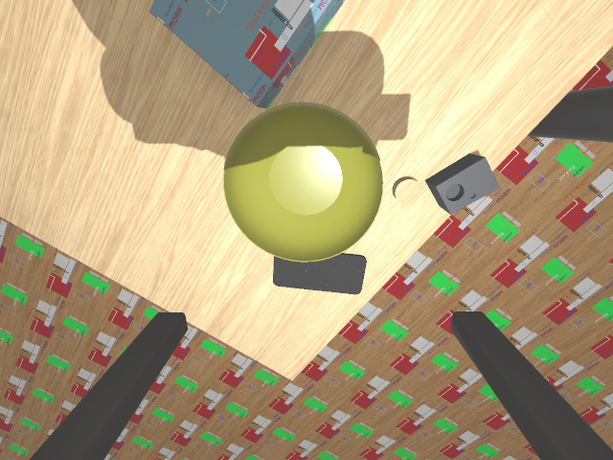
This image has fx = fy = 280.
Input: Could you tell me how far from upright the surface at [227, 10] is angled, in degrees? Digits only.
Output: 90
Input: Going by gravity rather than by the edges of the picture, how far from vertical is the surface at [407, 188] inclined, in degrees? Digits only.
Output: 90
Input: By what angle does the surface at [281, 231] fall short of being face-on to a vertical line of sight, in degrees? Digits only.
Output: 43
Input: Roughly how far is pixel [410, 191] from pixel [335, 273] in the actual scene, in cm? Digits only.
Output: 18.5
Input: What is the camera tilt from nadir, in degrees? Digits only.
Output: 21
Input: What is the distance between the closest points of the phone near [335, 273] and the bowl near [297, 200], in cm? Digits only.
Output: 3.7
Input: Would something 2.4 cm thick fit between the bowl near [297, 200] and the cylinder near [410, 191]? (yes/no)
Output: Yes.
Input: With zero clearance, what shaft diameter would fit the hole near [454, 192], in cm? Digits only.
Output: 2.5
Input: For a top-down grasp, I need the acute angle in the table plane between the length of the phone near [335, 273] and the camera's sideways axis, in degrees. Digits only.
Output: 5
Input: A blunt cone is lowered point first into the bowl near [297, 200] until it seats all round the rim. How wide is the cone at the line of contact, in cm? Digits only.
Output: 21.1
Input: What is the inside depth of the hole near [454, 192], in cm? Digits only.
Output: 1.4
